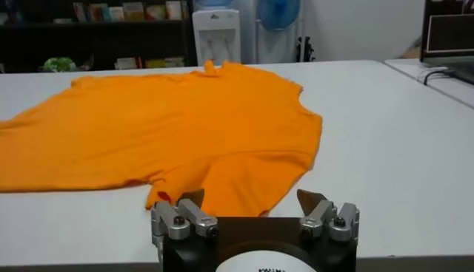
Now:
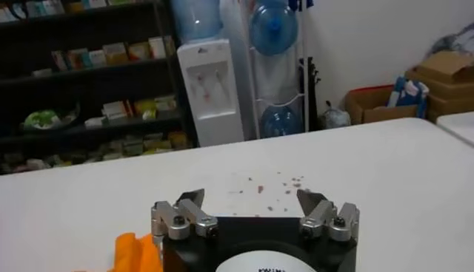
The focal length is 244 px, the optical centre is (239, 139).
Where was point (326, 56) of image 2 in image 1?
[322, 38]
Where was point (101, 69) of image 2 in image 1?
[120, 23]
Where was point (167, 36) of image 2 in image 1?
[184, 2]
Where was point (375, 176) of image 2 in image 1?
[334, 79]
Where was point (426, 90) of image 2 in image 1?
hidden
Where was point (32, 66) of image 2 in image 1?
[53, 14]
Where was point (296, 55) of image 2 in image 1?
[296, 34]
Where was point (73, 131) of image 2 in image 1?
hidden
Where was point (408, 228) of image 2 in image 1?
[344, 94]
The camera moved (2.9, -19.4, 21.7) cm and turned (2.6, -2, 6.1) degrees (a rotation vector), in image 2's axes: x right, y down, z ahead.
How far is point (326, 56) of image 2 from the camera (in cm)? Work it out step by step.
In image 1: (322, 38)
Lens distortion: small
Corrected for the turn = (322, 38) rotated by (-2.6, 2, -6.1) degrees = (319, 41)
Parallax in y = 41 - 56 = -15 px
Pixels from centre = 41 - 139 = -98 px
Depth = (focal length * move down - pixels from centre * move ahead) / parallax = (244 * (-19.4) - (-98) * 21.7) / (-15) = (-4733.6 - (-2126.6)) / (-15) = -2607 / (-15) = 173.8 cm
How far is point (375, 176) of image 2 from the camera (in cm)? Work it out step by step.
In image 1: (334, 79)
Lens distortion: small
Corrected for the turn = (334, 79) rotated by (-2.6, 2, -6.1) degrees = (336, 80)
Parallax in y = 80 - 176 = -96 px
Pixels from centre = 80 - 139 = -59 px
Depth = (focal length * move down - pixels from centre * move ahead) / parallax = (244 * (-19.4) - (-59) * 21.7) / (-96) = (-4733.6 - (-1280.3)) / (-96) = -3453.3 / (-96) = 36.0 cm
